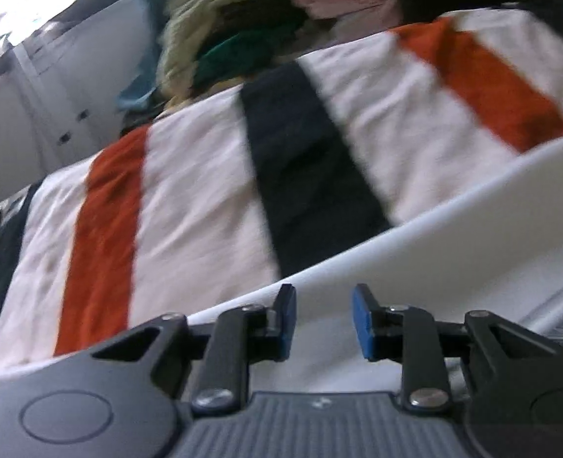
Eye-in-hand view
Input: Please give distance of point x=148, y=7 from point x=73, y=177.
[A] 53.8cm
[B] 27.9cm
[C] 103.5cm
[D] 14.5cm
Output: [C]
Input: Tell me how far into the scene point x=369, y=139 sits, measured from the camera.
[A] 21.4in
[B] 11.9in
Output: [B]
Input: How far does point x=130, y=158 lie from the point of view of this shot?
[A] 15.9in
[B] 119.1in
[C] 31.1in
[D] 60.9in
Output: [A]
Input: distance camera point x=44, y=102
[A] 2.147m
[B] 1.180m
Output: [B]
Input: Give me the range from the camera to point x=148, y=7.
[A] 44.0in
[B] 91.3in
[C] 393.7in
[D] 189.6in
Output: [A]
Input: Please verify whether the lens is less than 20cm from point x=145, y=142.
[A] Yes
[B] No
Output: [B]
